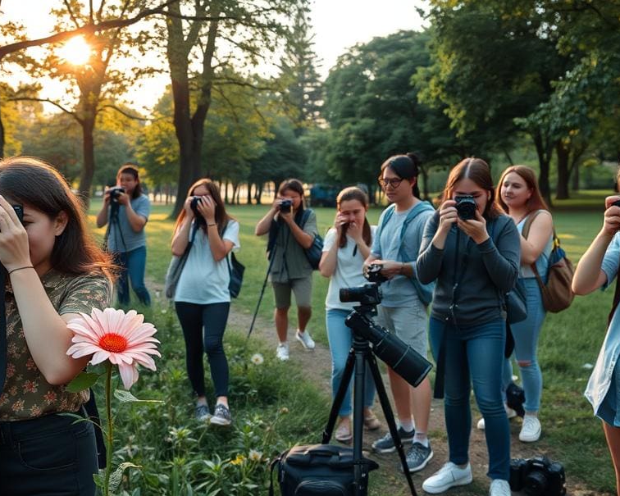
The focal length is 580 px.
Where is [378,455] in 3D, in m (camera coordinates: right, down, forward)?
(0.50, 1.51, 4.23)

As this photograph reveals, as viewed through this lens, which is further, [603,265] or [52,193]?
[603,265]

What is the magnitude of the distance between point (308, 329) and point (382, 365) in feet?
5.62

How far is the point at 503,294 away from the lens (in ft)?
11.5

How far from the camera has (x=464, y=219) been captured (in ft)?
10.4

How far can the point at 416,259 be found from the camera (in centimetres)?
398

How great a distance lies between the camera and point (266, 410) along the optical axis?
15.3ft

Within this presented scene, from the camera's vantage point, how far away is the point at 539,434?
449cm

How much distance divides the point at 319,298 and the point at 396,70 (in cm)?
3244

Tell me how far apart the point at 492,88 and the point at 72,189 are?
18682 millimetres

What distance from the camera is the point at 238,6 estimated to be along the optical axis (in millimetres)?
10896

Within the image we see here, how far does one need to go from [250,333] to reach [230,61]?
1400cm

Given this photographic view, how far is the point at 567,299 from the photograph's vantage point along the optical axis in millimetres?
4349

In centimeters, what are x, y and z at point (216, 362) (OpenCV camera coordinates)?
(-72, 89, 452)

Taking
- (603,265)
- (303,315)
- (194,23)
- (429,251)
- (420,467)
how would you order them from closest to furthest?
(603,265), (429,251), (420,467), (303,315), (194,23)

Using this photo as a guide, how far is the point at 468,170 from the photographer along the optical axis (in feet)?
11.4

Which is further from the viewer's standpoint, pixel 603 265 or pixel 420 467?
pixel 420 467

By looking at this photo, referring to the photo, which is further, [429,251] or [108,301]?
[429,251]

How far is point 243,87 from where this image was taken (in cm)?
2279

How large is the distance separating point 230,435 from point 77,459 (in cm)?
242

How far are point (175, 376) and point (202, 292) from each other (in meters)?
0.82

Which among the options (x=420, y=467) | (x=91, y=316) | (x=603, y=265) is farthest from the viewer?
(x=420, y=467)

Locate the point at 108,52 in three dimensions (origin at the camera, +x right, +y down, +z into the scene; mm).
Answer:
(-5458, -5298, 16003)
